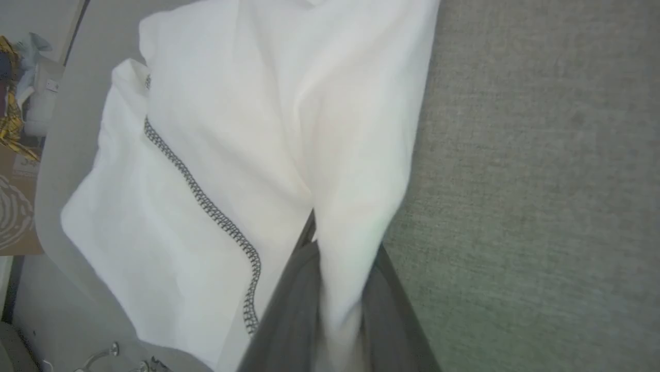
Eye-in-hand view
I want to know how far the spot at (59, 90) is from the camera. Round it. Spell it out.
Twenty-nine centimetres

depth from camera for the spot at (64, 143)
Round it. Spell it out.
Twenty-six centimetres

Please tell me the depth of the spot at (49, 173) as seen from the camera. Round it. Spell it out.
Twenty-eight centimetres

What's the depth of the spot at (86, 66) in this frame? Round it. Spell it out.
Twenty-six centimetres

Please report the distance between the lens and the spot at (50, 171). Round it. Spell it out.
Twenty-seven centimetres

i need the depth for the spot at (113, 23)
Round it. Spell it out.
Twenty-four centimetres

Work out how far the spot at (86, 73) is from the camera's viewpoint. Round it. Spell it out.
Twenty-six centimetres

